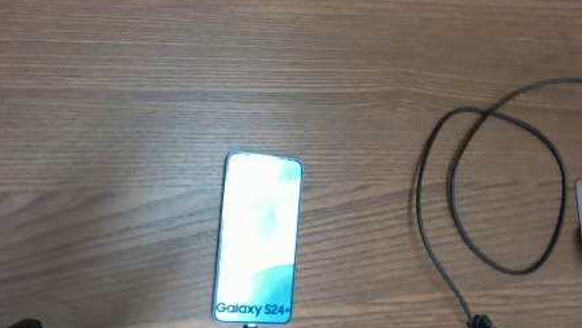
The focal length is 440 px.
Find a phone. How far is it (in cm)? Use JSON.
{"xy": [260, 238], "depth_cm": 41.2}
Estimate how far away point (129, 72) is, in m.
0.399
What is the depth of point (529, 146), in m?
0.518
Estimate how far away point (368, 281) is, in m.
0.449
